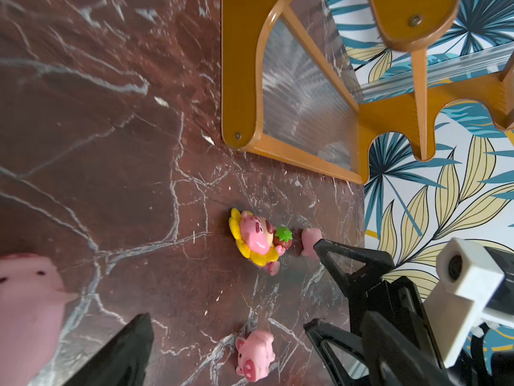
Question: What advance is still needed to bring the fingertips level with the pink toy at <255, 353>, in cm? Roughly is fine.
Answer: About 7 cm.

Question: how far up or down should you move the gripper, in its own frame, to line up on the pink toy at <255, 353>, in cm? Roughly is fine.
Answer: Down 13 cm.

